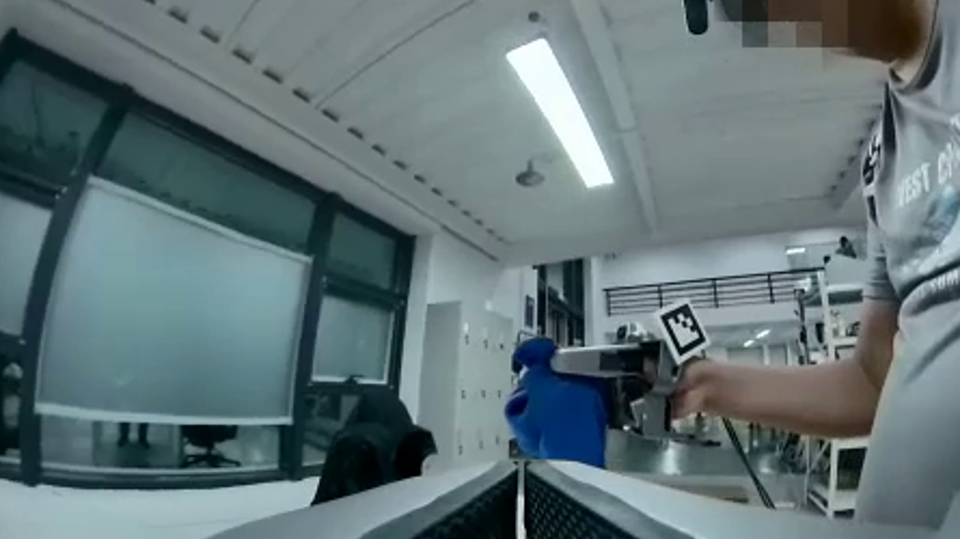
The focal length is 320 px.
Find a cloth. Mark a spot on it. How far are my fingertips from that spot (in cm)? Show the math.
Where the fingertips would meet: pixel (543, 451), depth ≈ 11.0 cm
Cloth: pixel (551, 410), depth ≈ 32.3 cm
Forward = object depth − fingertip depth = 32.3 − 11.0 = 21.3 cm
Right of the fingertips ≈ 2.3 cm
Down from the fingertips ≈ 5.8 cm
Straight-line distance = √(forward² + right² + down²) = √(21.3² + 2.3² + 5.8²) = 22.2 cm
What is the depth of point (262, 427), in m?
1.862
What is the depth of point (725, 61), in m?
1.455
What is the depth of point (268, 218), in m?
2.074
